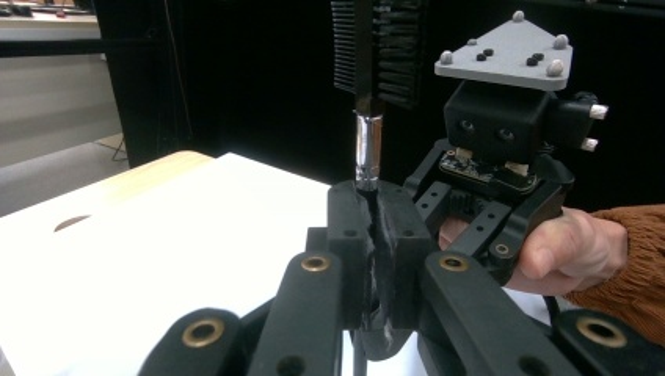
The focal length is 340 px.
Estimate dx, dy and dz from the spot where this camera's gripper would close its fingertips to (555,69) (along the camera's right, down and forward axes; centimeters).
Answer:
(7.0, -4.9, 0.8)

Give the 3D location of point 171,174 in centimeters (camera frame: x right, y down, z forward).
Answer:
(-25.0, -2.0, 52.8)

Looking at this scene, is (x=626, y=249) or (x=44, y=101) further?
(x=44, y=101)

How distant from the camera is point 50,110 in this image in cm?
128.8

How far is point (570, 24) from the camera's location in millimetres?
757

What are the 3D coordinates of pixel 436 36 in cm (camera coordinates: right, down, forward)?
(29.2, -41.9, 93.9)

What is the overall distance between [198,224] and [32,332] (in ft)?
0.56

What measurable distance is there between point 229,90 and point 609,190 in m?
1.21

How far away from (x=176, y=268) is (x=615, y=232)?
35.4 cm

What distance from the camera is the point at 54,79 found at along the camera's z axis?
1.26 meters

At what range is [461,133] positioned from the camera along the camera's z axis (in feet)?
0.55

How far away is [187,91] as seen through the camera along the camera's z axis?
4.239ft

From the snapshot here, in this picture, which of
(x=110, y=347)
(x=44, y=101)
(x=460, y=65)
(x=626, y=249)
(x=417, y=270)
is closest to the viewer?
(x=417, y=270)

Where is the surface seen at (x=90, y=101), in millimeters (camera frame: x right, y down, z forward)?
(-1015, -363, 1412)

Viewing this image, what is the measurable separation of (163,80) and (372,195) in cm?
136.9

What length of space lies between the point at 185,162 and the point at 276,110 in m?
0.67

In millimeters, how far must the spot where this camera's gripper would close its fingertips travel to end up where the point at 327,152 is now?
1066

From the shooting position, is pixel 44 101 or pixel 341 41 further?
pixel 44 101

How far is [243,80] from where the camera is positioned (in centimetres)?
122.4

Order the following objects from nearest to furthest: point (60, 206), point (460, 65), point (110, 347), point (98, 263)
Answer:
point (460, 65), point (110, 347), point (98, 263), point (60, 206)

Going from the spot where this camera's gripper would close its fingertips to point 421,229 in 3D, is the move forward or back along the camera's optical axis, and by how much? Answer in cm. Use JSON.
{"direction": "back", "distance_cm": 3.3}

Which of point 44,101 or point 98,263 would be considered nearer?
point 98,263

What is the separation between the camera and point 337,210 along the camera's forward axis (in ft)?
0.29

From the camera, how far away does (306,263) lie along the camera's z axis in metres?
0.07

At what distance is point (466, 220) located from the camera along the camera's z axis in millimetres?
182

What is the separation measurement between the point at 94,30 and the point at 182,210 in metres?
1.30

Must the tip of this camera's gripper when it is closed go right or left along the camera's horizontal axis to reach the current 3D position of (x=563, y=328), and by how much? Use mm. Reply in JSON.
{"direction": "right", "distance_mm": 28}
